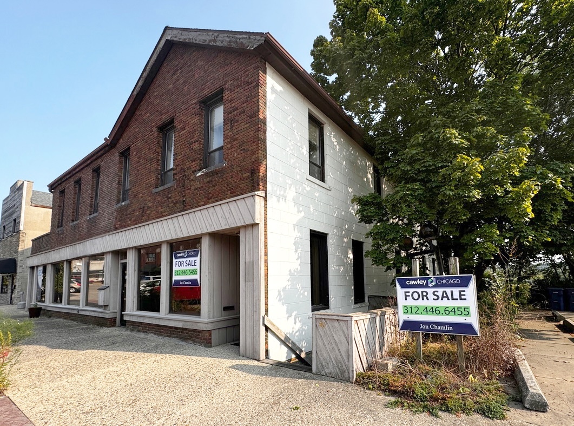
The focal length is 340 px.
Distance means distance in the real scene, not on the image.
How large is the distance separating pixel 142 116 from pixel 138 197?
301 cm

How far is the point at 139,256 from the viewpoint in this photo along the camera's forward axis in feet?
35.7

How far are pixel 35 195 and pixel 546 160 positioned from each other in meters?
33.3

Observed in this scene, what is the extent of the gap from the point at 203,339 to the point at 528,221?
805 centimetres

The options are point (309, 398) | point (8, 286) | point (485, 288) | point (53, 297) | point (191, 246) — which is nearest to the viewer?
point (309, 398)

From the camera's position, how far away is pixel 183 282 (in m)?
8.90

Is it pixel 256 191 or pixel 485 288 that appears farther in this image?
pixel 485 288

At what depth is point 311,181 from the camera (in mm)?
9266

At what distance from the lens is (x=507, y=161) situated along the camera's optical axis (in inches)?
285

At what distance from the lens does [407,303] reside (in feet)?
18.5

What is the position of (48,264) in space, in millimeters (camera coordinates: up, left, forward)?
(-2645, 12250, 17297)

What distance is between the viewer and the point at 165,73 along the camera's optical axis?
11023 mm

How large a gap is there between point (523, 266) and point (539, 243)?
776 centimetres

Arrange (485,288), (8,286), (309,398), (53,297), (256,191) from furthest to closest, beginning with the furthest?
(8,286)
(53,297)
(485,288)
(256,191)
(309,398)

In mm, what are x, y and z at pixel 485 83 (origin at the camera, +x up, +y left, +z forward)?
(3462, -5317, 9000)

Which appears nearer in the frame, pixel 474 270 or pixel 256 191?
pixel 256 191

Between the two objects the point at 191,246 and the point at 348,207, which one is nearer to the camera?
the point at 191,246

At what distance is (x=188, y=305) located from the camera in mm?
8812

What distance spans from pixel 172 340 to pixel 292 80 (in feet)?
24.5

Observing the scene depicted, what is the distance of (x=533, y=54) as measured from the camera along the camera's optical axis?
369 inches

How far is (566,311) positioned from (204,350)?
15.8 m

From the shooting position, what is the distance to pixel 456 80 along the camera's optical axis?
9.68 meters

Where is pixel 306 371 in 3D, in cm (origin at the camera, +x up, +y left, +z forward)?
(-283, -35, 603)
